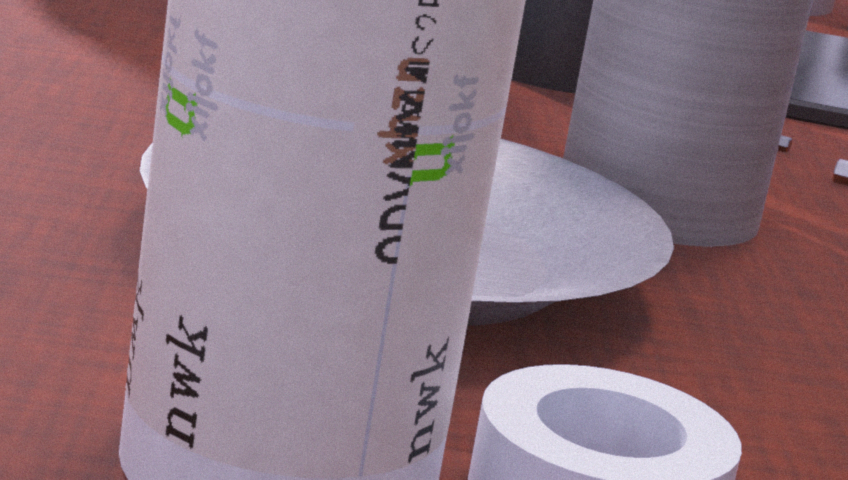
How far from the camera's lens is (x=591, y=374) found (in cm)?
39.5

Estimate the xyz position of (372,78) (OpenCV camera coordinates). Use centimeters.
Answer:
(-0.9, -2.8, 31.1)

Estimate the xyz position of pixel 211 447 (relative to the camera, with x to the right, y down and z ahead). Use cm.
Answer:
(-4.0, 3.9, 33.8)

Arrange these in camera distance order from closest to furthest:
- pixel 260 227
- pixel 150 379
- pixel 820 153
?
pixel 260 227, pixel 150 379, pixel 820 153

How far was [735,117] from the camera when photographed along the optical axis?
536 millimetres

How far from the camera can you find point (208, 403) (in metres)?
0.336

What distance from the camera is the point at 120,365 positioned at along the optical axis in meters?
0.406

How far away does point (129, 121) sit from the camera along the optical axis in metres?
0.577

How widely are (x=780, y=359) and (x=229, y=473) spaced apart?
0.188 metres

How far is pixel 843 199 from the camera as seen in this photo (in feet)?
2.039

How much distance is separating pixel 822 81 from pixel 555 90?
0.417ft

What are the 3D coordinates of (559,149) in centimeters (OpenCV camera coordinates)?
(4.7, -3.2, 62.4)

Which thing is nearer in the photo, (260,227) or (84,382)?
(260,227)

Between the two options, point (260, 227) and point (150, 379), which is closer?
point (260, 227)

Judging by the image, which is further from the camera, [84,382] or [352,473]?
[84,382]

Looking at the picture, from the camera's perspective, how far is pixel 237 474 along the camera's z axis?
33.8cm

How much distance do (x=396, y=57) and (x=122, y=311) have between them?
14.9cm

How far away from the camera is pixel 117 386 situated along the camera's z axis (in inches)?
15.58

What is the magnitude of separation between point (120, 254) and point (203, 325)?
14.3cm

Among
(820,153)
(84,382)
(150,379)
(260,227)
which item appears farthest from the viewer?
(820,153)

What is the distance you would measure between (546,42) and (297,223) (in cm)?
38.8

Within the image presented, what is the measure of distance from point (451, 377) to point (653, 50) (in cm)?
20.6

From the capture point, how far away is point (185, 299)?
333 millimetres
